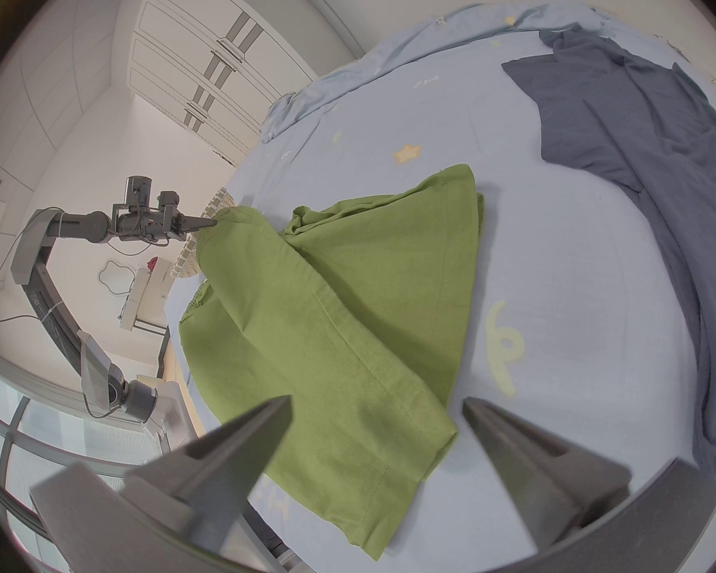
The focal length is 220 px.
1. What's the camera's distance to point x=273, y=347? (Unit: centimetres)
19.4cm
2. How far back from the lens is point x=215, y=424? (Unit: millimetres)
236mm
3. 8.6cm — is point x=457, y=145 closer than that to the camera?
nope
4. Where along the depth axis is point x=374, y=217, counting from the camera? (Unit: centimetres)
18.3cm
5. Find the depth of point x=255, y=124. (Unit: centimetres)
140.7cm
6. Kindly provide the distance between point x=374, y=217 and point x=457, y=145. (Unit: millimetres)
123mm
